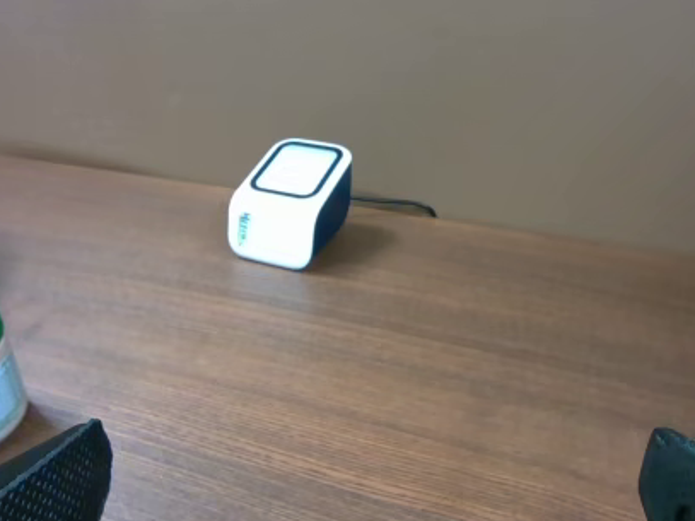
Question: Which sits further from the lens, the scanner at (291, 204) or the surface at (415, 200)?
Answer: I'd go with the surface at (415, 200).

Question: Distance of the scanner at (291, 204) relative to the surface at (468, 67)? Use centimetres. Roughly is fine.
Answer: Just about 23 cm.

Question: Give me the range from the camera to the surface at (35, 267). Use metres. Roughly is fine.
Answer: 0.51 m, roughly.

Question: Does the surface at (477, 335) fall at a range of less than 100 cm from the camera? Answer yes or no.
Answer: yes

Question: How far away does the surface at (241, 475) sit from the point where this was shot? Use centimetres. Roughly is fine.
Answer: Looks like 31 cm.

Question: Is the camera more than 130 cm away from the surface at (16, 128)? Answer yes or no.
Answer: no

